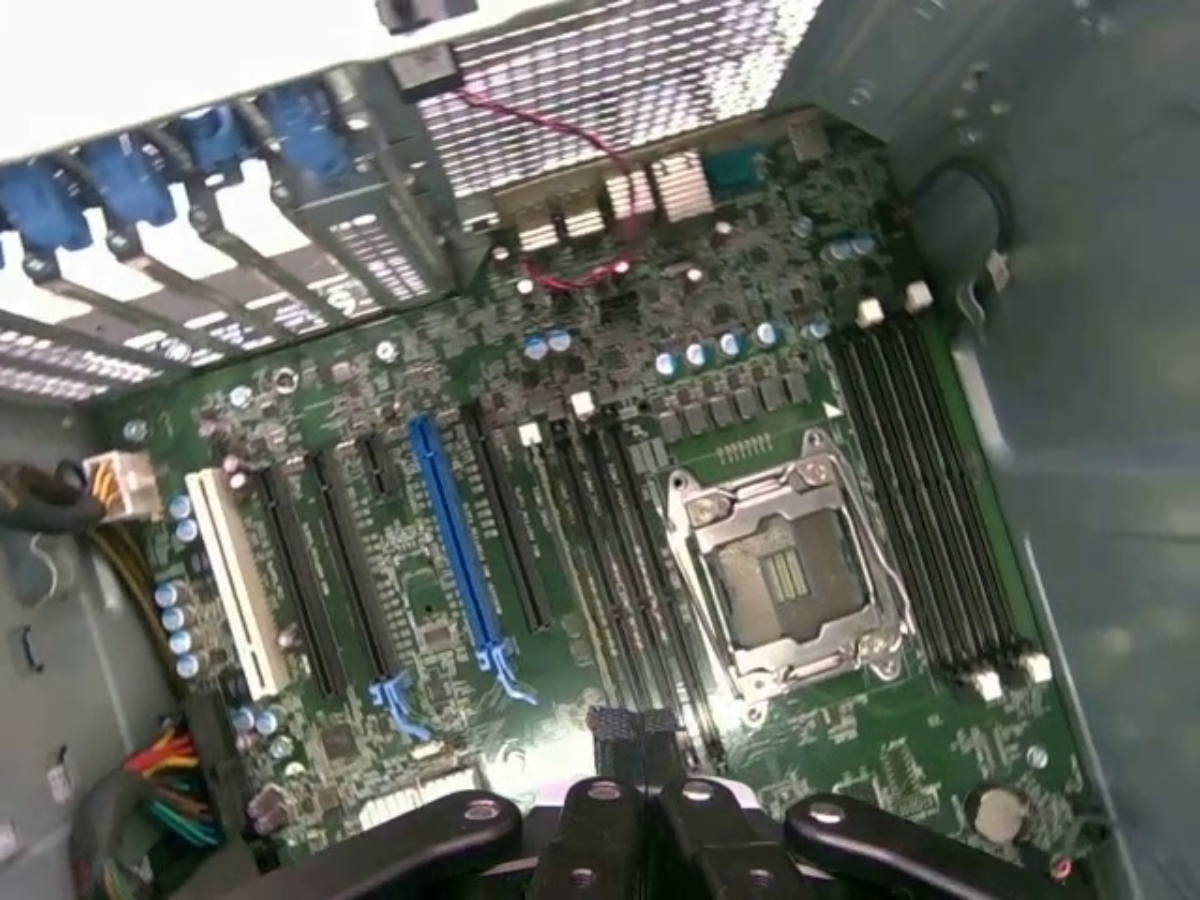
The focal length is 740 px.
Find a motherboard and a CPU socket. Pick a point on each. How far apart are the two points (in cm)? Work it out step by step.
Motherboard: pixel (490, 516), depth ≈ 28.7 cm
CPU socket: pixel (797, 591), depth ≈ 28.8 cm
Gap in the image plane ≈ 12.3 cm
Depth gap = 28.8 - 28.7 = 0.1 cm
Total distance = sqrt(gap in the image plane^2 + depth gap^2) = sqrt(12.3^2 + 0.1^2) = 12.3 cm
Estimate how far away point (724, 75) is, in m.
0.225
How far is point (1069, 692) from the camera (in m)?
0.287
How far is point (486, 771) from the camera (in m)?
0.283
